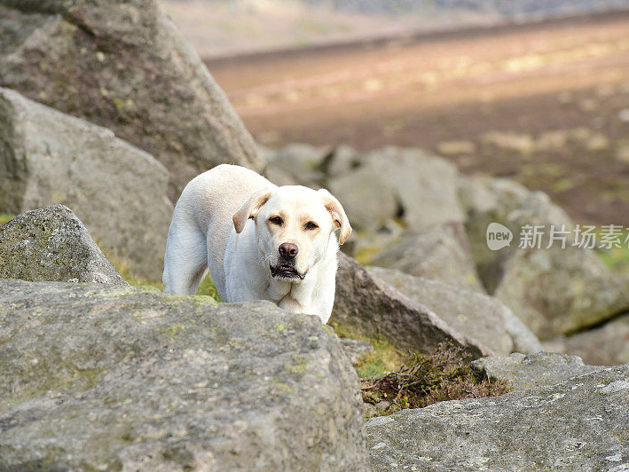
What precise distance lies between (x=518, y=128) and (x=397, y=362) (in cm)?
3450

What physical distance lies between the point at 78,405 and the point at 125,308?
73 centimetres

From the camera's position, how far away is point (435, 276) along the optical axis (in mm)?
12285

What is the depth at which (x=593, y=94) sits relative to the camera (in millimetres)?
49406

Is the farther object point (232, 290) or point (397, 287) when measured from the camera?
point (397, 287)

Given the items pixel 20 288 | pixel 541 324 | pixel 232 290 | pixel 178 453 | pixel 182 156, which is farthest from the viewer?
pixel 541 324

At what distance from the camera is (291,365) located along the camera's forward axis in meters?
3.66

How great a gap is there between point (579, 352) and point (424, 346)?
5.79m

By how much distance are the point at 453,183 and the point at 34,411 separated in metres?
20.5

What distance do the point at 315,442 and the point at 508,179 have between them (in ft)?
87.1

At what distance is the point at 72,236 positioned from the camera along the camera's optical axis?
5323 millimetres

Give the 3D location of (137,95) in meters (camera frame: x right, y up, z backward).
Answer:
(-2.72, 2.16, -11.33)

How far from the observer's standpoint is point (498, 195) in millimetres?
22772

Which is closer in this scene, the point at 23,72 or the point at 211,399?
the point at 211,399

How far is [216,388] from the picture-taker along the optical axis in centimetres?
356

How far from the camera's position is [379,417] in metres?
5.03

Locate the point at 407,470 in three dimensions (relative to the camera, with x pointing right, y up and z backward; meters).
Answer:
(0.54, -1.37, -4.28)

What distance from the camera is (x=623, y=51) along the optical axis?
7821 cm

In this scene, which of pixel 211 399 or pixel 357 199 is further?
pixel 357 199

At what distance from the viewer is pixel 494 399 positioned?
16.8 ft

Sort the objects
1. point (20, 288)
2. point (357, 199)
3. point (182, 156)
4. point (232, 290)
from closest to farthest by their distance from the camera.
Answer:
point (20, 288), point (232, 290), point (182, 156), point (357, 199)

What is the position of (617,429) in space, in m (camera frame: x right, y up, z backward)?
(1.82, -1.17, -4.40)

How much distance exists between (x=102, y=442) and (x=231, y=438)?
22.3 inches
